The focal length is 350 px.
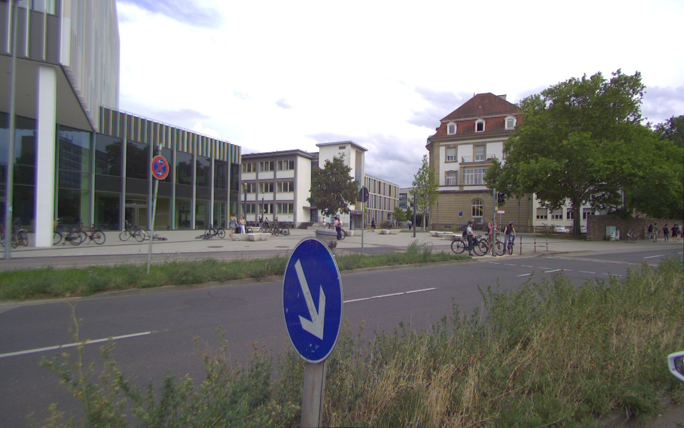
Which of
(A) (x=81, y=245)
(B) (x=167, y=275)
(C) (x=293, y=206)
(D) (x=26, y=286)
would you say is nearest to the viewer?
(D) (x=26, y=286)

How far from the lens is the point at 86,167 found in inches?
1123

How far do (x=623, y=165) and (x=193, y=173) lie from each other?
40600 millimetres

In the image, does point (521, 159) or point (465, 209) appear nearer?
point (521, 159)

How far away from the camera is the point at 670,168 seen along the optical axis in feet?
97.6

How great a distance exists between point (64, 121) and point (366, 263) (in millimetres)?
27421

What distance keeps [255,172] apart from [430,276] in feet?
162

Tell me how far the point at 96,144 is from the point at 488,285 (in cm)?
3226

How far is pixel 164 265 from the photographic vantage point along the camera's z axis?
865 cm

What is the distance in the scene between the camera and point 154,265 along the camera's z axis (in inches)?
393

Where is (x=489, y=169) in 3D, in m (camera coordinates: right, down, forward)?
(16.76, -5.23, 40.62)

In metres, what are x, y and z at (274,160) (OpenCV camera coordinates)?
(-10.88, -8.35, 54.22)

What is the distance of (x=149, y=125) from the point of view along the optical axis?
32.9 m

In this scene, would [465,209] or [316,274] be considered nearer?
[316,274]

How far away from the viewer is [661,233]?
36177mm

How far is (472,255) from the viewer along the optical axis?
15.4 m

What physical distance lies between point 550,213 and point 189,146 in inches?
2332

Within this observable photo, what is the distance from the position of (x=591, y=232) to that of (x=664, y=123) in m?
35.1

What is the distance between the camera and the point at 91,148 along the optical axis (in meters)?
28.4

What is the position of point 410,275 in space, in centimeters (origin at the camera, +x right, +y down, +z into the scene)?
(183, 159, 977)

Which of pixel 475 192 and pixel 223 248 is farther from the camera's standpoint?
pixel 475 192

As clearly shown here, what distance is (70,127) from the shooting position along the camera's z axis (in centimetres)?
2801

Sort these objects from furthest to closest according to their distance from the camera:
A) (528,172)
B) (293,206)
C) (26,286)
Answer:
(293,206)
(528,172)
(26,286)
